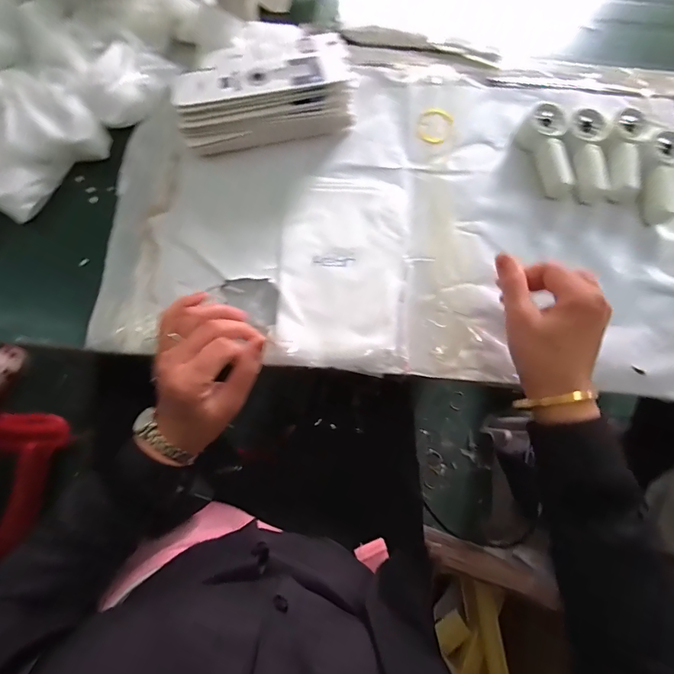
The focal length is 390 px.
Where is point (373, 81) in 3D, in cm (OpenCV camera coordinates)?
(4.7, -33.3, 51.4)

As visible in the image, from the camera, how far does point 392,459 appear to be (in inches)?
22.02

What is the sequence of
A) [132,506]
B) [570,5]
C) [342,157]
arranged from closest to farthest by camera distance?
[132,506] → [342,157] → [570,5]

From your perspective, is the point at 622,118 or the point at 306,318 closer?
the point at 306,318

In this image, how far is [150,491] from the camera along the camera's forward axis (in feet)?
1.210

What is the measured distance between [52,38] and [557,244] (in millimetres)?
638

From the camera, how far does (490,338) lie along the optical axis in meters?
0.438

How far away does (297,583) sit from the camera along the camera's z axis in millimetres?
295

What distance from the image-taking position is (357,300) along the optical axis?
17.00 inches

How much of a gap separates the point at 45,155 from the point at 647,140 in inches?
27.41

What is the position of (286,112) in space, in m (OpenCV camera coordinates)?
(-0.058, -0.252, 0.441)

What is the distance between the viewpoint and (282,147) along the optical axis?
482 mm

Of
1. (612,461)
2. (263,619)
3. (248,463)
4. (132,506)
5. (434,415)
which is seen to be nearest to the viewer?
(263,619)

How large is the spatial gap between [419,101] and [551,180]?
0.193 m

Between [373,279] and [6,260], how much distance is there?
40.3 cm

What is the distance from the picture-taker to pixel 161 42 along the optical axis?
0.500 meters

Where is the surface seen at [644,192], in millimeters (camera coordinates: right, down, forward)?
(366, -173, 481)

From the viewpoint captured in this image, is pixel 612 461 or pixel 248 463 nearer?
pixel 612 461

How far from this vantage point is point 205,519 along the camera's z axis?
40.9cm

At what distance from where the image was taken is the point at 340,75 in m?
0.430

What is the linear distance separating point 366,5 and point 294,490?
676 mm

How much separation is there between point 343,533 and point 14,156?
596mm
